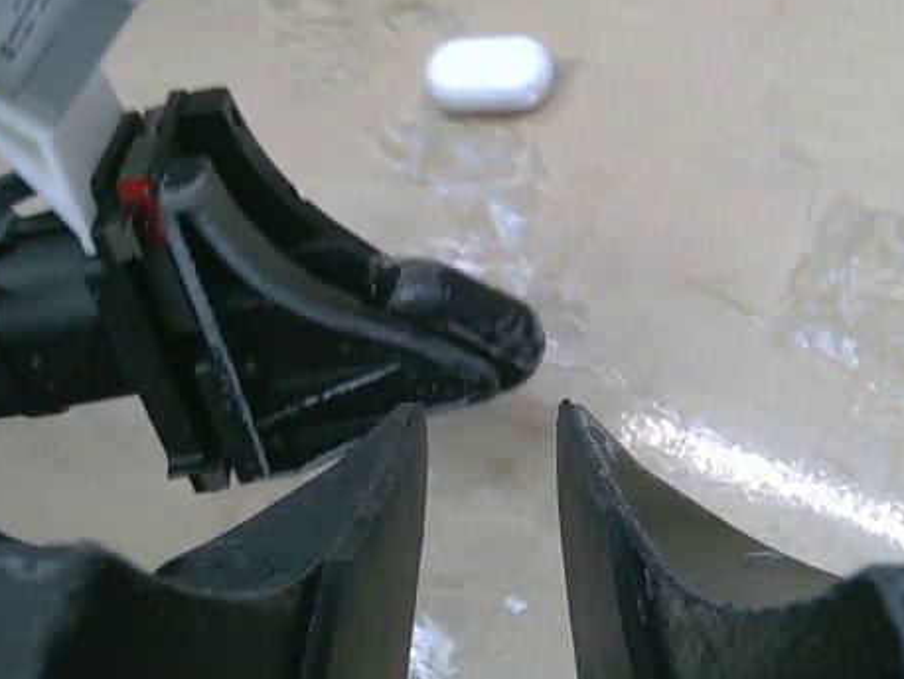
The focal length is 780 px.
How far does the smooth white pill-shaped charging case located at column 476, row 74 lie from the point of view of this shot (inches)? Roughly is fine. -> 16 inches
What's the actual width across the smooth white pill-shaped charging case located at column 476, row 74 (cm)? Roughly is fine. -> 4 centimeters
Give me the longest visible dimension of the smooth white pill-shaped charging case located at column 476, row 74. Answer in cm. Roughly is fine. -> 7 centimeters
